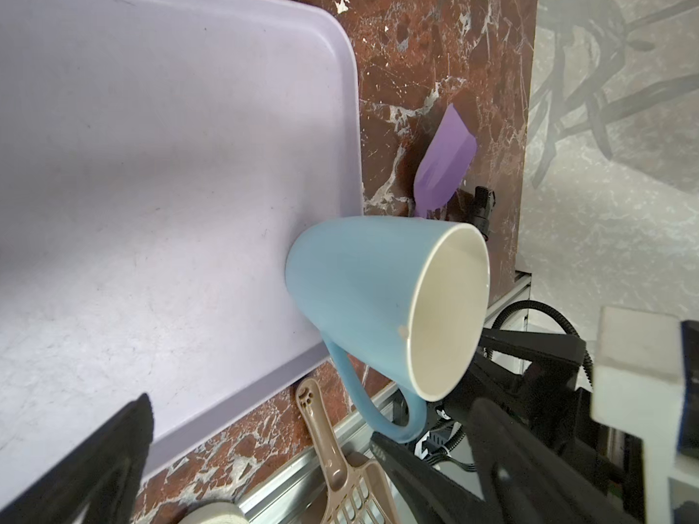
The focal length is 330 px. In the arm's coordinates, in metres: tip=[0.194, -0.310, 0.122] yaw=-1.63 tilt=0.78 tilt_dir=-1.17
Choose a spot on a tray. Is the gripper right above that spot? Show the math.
Tray: at (101, 120)
Where the gripper would land: (168, 309)
Error right in the picture ≈ -0.023 m
Error up in the picture ≈ 0.088 m
Picture right, in the arm's axes = (cos(yaw), sin(yaw)) = (cos(-1.63), sin(-1.63)) = (-0.059, -0.998)
Picture up, in the arm's axes = (-sin(yaw), cos(yaw)) = (0.998, -0.059)
Move = error right * picture right + error up * picture up = -0.023 * (-0.059, -0.998) + 0.088 * (0.998, -0.059) = (0.089, 0.018) m
Goal = tip + move = (0.194, -0.310) + (0.089, 0.018) = (0.283, -0.292) m
Length of the move = sqrt(0.089^2 + 0.018^2) = 0.091 m
Lined up (within 0.02 m)? 0.091 >= 0.02, so no
